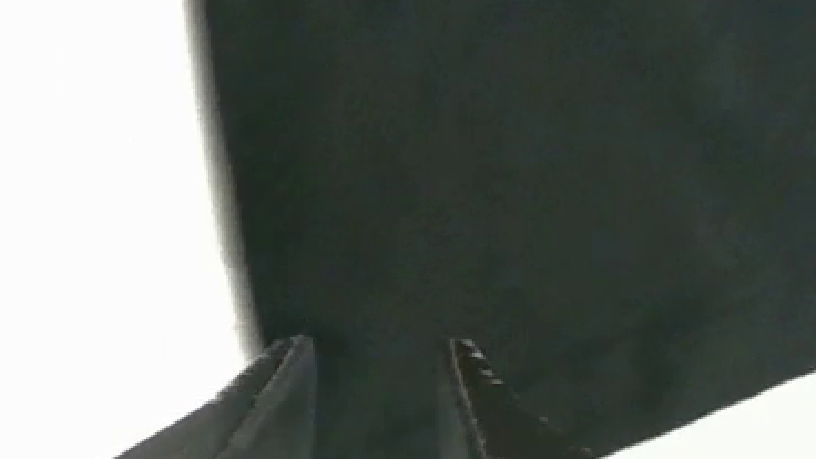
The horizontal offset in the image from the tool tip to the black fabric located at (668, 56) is 6cm to the right.
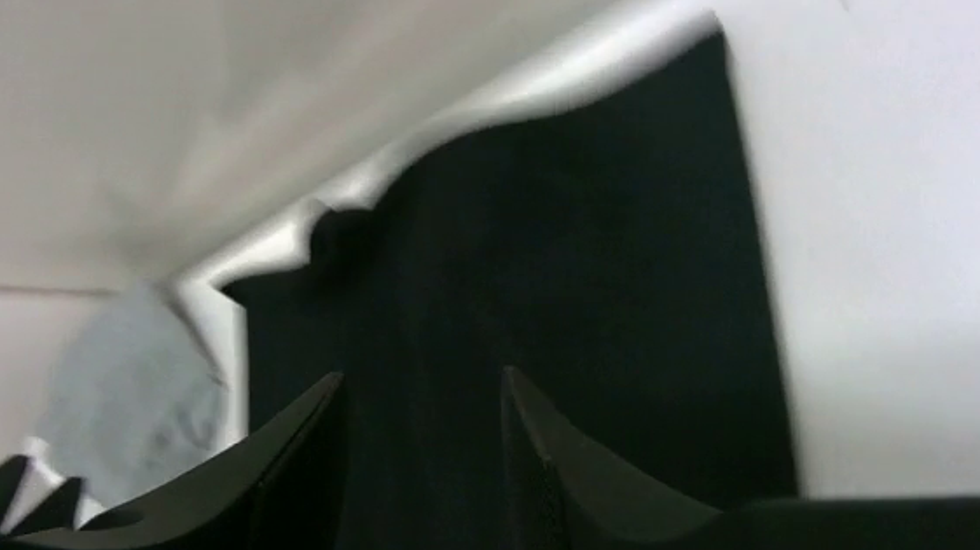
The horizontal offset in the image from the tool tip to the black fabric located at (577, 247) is 6cm to the right.
